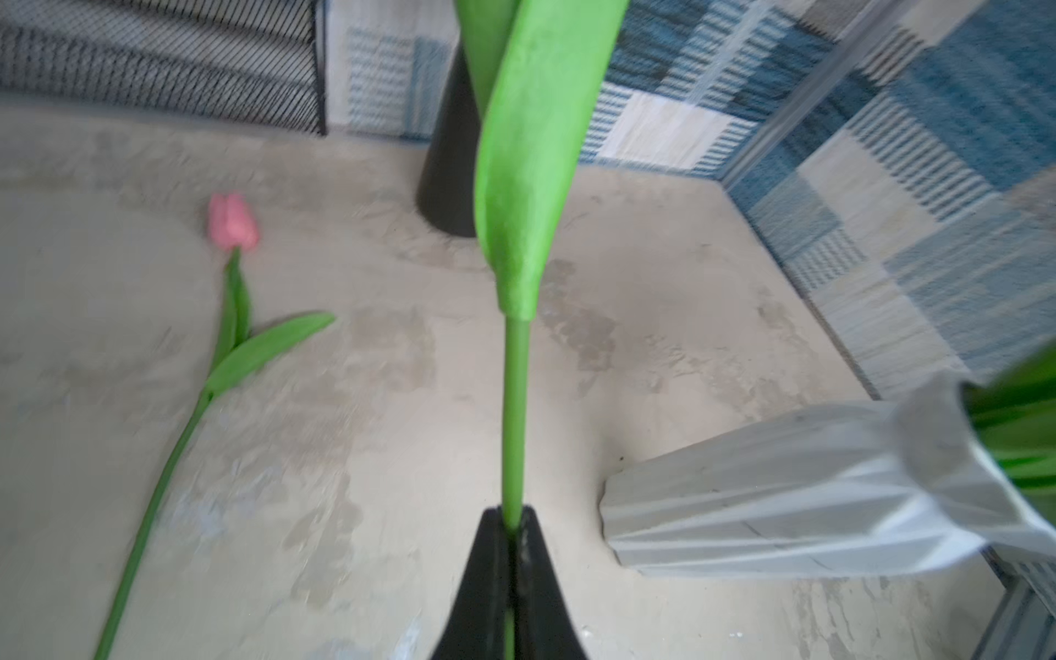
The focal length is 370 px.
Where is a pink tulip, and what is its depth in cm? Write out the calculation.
Pixel: (232, 225)
Edge pixels: (233, 193), (233, 247)
Size in pixels = 247 - 193 = 54 px
Physical size ≈ 4.6 cm
Depth = focal length × physical size / size in pixels = 370 × 4.6 / 54 = 31.5 cm
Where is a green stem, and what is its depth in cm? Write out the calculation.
Pixel: (518, 328)
Edge pixels: (510, 535), (518, 320)
Size in pixels = √((518 - 510)² + (535 - 320)²) = 215 px
Physical size ≈ 4.5 cm
Depth = focal length × physical size / size in pixels = 370 × 4.5 / 215 = 7.7 cm
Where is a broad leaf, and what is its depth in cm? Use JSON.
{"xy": [280, 337], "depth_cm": 28.8}
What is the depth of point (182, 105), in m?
0.37
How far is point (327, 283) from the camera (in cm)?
34.3
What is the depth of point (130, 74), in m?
0.34
